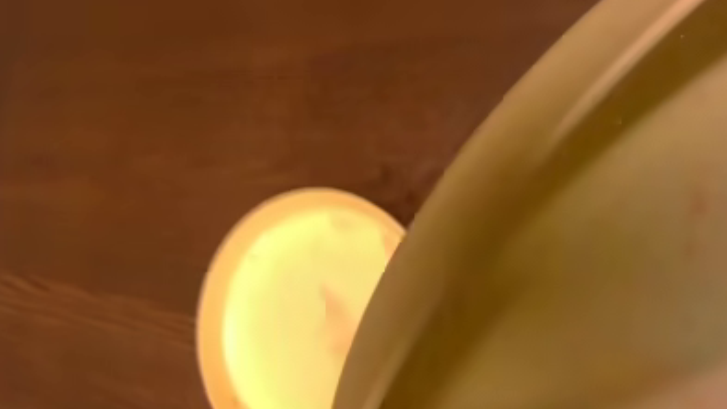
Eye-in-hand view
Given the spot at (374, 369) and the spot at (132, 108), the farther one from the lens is the spot at (132, 108).
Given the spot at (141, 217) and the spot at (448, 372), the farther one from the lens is the spot at (141, 217).
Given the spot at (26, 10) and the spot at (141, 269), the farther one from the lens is the spot at (26, 10).
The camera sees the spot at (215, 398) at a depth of 40 cm.
